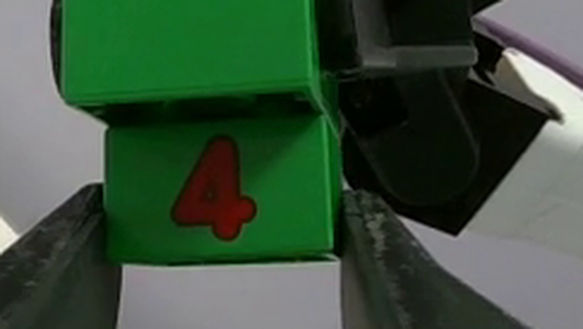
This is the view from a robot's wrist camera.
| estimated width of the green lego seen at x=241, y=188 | 0.8 in |
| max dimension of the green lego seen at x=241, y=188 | 1.3 in |
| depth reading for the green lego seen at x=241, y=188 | 5.1 in |
